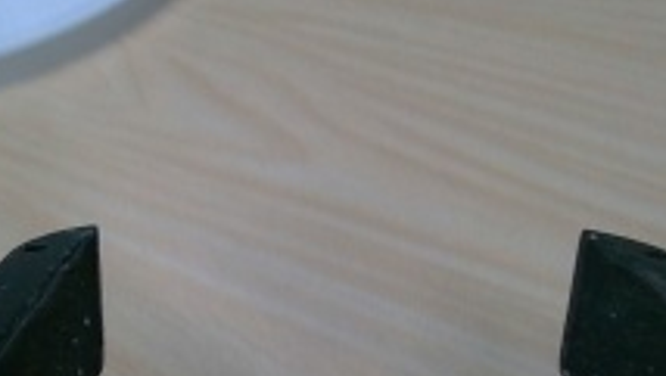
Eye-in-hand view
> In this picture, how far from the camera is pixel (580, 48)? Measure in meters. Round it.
0.22 meters.
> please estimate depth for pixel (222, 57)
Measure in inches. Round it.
9 inches.
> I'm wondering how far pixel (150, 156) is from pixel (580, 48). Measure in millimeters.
138 millimeters.
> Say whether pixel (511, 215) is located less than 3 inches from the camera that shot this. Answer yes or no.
No.
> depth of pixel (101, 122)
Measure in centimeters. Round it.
20 centimeters.
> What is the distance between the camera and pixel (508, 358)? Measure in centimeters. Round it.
15 centimeters.
